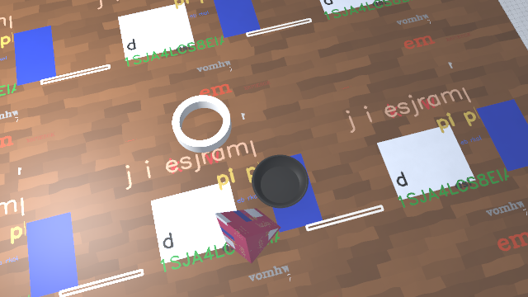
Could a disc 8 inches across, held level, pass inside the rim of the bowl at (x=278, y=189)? No.
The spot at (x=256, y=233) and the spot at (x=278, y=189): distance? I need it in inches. 6
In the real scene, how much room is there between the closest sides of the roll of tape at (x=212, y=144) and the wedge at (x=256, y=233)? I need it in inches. 5
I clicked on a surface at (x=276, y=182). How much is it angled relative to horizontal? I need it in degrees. 0
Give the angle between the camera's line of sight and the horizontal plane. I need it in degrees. 66
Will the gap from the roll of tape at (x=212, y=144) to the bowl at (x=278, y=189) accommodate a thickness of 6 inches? No.
